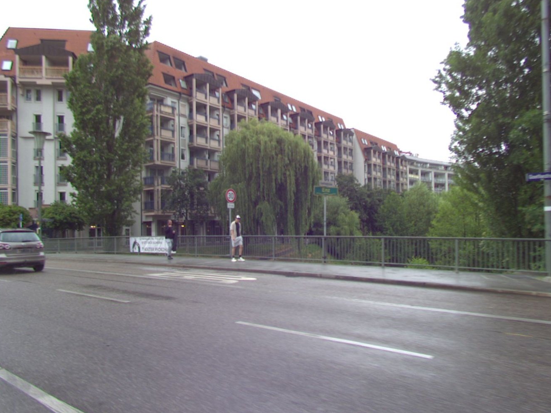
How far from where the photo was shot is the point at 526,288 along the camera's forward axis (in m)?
9.24

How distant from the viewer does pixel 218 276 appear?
42.0 feet

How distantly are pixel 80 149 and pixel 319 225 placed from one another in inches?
1409

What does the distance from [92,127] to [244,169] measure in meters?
17.5

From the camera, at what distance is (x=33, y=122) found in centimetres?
4549

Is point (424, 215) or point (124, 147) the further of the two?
point (424, 215)

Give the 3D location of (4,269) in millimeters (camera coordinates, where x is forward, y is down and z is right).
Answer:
(13258, 1957, -8661)

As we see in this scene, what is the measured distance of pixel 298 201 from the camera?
47362 millimetres

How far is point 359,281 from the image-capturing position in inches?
446

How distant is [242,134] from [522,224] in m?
32.4

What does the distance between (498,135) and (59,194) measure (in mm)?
44093

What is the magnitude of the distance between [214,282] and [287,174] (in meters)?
34.4

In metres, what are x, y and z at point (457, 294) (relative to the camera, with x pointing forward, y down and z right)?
(9.20, 1.89, 4.03)

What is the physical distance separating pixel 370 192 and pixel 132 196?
48462 mm

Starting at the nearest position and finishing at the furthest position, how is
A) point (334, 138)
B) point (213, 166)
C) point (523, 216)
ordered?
point (523, 216) → point (213, 166) → point (334, 138)

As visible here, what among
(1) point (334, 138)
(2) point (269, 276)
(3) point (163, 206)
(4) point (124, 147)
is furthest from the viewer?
(1) point (334, 138)

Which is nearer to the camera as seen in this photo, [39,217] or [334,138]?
[39,217]

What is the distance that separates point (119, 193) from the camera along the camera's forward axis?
35.9 m

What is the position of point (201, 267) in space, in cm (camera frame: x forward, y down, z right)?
(1570, 226, -280)

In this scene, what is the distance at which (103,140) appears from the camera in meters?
34.0

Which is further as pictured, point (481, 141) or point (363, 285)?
point (481, 141)

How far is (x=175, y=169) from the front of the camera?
44.1m

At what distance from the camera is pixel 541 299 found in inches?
330
